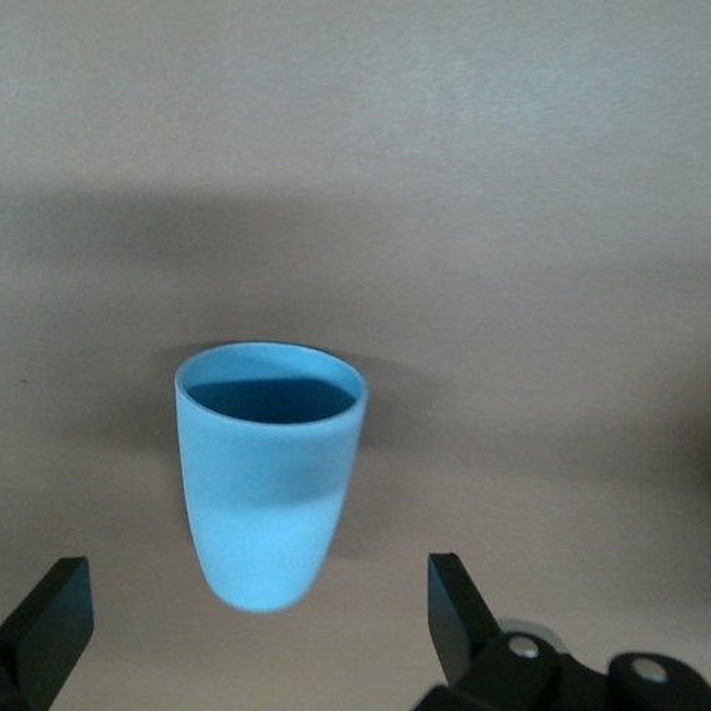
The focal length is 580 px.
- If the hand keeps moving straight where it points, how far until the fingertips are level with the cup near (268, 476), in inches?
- 2.3 in
